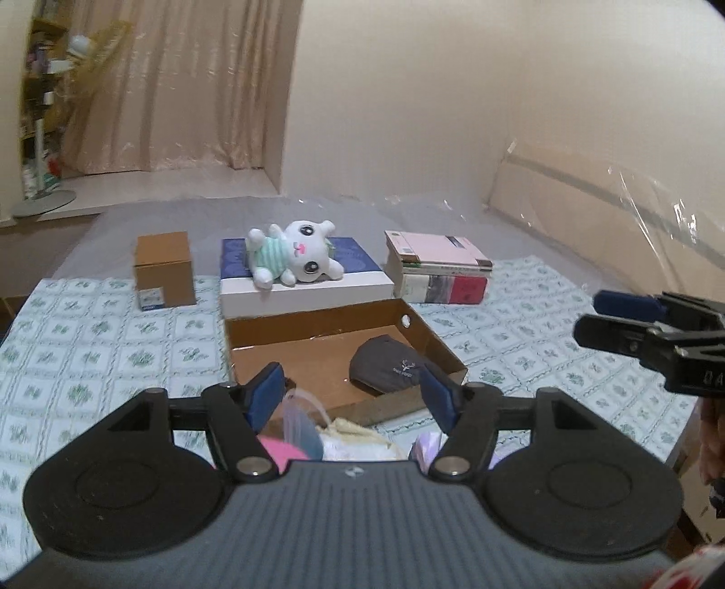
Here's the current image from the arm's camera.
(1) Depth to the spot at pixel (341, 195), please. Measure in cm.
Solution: About 153 centimeters
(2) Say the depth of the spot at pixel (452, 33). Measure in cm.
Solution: About 128 centimeters
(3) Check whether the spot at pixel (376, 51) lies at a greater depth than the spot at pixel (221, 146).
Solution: No
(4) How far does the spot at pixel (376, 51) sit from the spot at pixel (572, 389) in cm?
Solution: About 147 centimeters
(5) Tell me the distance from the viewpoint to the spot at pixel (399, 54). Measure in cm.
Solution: About 128 centimeters
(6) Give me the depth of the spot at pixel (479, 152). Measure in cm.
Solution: About 167 centimeters
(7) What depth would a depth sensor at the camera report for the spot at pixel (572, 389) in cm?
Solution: About 55 centimeters
